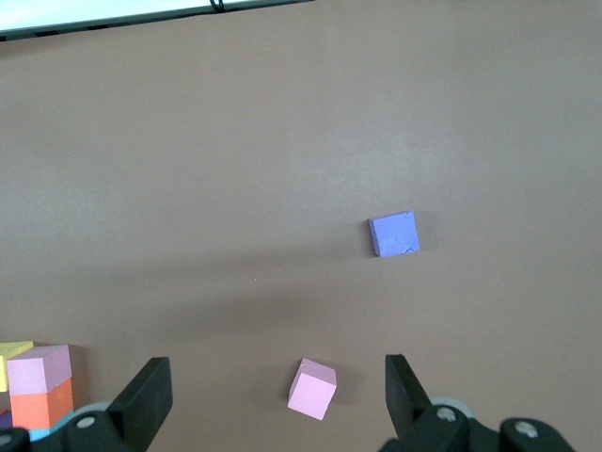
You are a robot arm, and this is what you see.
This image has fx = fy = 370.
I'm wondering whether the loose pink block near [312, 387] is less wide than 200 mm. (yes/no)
yes

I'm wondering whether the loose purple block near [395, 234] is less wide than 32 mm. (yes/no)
no

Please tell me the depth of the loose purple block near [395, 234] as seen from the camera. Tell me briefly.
The depth of the loose purple block near [395, 234] is 545 mm.

